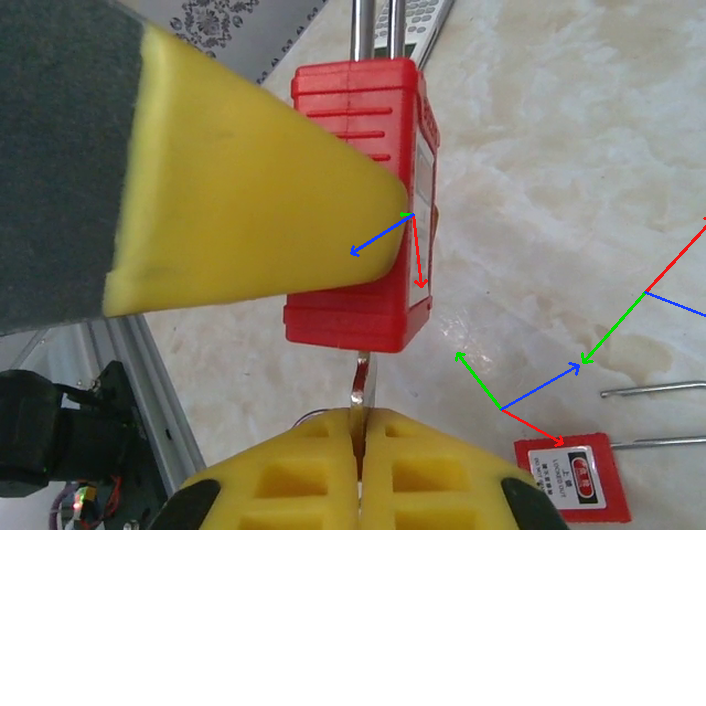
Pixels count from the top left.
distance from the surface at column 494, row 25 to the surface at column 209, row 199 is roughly 41 cm
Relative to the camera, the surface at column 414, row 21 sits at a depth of 42 cm.
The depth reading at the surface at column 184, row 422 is 42 cm.
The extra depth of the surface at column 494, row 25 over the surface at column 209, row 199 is 33 cm.
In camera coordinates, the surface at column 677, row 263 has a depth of 24 cm.
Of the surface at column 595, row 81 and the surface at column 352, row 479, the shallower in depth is the surface at column 352, row 479.
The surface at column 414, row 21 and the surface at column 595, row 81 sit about 19 cm from each other.
